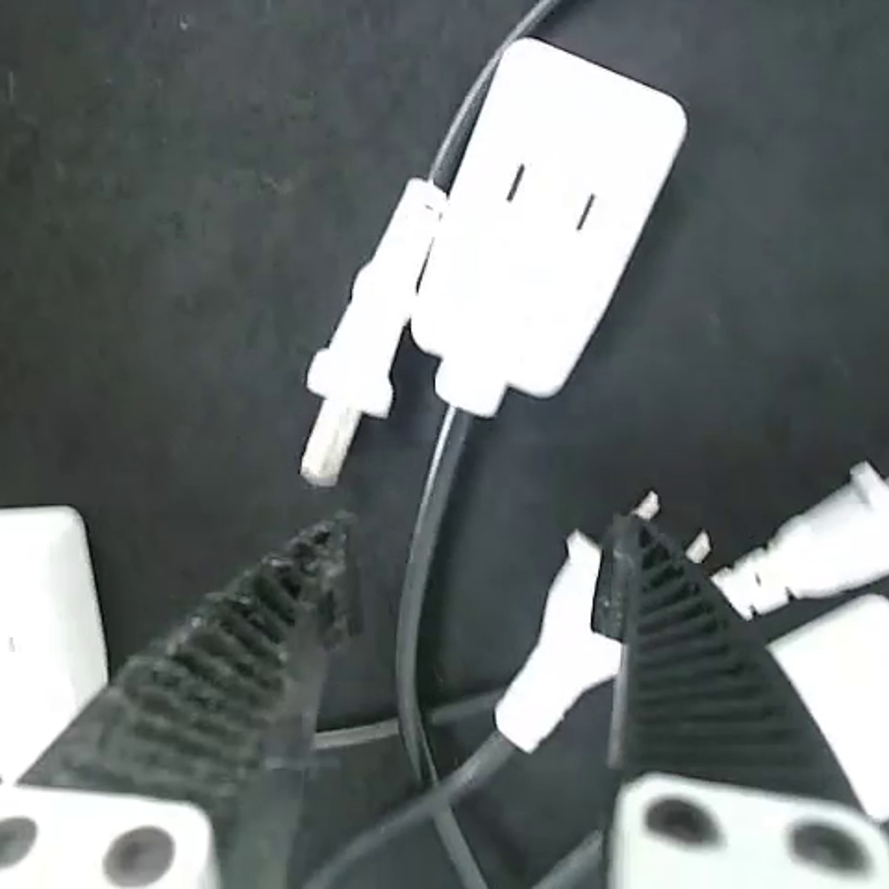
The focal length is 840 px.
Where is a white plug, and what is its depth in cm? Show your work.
Pixel: (573, 147)
Edges: (461, 408), (605, 69)
Span in the image = sqrt((605 - 461)^2 + (408 - 69)^2) = 368 px
Actual span: about 5.8 cm
Depth = focal length * actual span / span in the image = 840 * 5.8 / 368 = 13.2 cm
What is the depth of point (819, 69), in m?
0.143
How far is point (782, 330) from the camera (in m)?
0.154
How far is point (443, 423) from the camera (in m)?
0.162
